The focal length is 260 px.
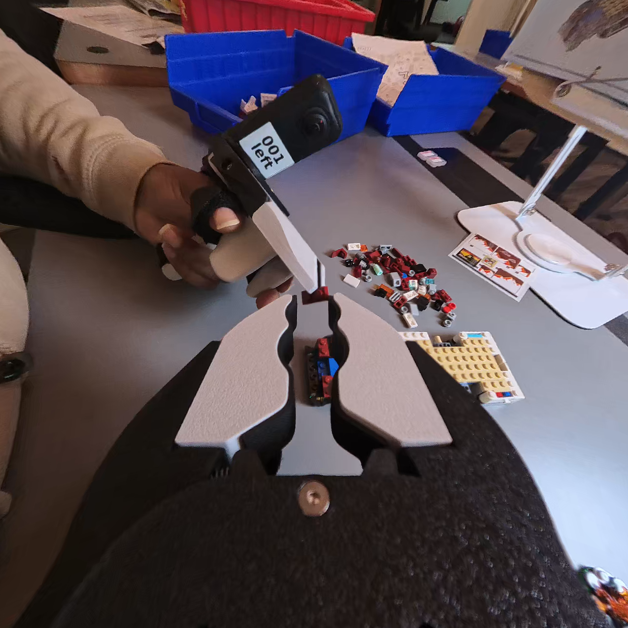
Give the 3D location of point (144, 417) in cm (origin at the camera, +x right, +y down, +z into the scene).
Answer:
(-4.4, 2.7, 6.8)

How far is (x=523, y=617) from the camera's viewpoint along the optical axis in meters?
0.037

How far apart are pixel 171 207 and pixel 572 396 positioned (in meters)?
0.389

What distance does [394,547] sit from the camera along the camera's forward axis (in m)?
0.043

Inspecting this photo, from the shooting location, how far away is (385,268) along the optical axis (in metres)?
0.308

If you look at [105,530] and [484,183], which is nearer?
[105,530]

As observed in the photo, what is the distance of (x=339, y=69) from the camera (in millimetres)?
497

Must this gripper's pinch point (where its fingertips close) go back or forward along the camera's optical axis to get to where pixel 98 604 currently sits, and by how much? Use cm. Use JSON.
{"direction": "back", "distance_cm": 10.6}

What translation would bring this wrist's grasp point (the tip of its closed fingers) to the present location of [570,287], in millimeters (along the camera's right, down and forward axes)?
(330, -25, 195)

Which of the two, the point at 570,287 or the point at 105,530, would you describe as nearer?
the point at 105,530

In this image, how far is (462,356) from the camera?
0.765 feet

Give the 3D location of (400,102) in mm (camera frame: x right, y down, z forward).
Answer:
(158, -386, 481)

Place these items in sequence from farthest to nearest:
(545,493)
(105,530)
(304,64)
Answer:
(304,64), (545,493), (105,530)

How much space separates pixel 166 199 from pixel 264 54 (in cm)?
48.0

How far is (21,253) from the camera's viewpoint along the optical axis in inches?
9.73

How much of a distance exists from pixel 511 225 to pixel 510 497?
0.470m

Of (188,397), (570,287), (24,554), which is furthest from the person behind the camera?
(570,287)

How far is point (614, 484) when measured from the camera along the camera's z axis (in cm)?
20.8

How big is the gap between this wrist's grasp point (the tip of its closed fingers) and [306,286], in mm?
8

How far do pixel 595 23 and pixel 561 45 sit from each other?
0.024 m

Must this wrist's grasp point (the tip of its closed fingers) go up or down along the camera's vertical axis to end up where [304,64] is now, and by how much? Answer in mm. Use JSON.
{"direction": "up", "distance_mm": 491}

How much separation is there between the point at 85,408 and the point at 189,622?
0.203m

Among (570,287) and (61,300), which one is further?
(570,287)

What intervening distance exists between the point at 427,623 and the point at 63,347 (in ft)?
0.878

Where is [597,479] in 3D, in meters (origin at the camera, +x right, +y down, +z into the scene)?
(0.224, 0.131, 0.208)

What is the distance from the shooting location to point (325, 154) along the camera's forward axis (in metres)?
0.454

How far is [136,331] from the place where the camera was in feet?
0.723
